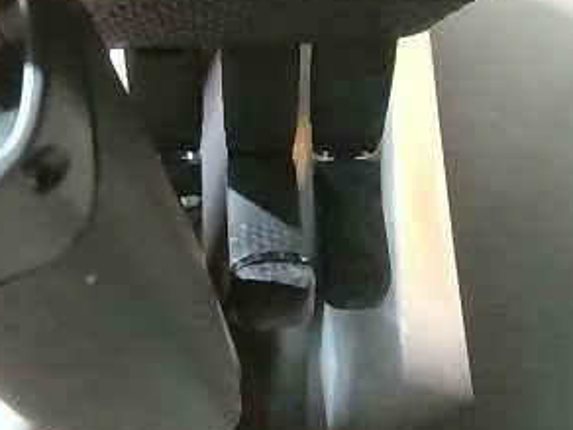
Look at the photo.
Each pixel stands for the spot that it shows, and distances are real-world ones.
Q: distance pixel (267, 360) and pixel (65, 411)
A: 0.074m
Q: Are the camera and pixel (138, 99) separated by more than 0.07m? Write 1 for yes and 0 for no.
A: 1
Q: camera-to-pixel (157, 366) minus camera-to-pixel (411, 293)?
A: -0.069m
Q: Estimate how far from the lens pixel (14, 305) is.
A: 0.056m
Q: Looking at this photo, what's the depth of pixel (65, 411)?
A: 0.073m
